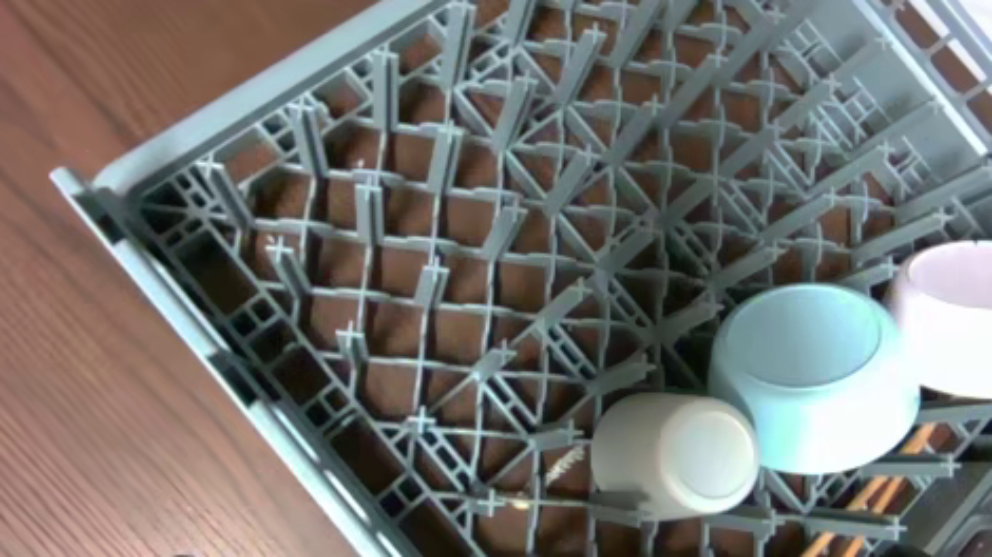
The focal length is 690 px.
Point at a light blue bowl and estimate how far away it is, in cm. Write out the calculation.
Pixel: (809, 368)
Edge pixels: (772, 289), (850, 467)
Span in pixels = √((850 - 772)² + (467 - 289)²) = 194 px
Physical span ≈ 11.1 cm
Distance = focal length × physical span / span in pixels = 690 × 11.1 / 194 = 39.5 cm
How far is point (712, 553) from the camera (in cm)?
43.4
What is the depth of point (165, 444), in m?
0.391
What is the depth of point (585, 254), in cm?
45.2
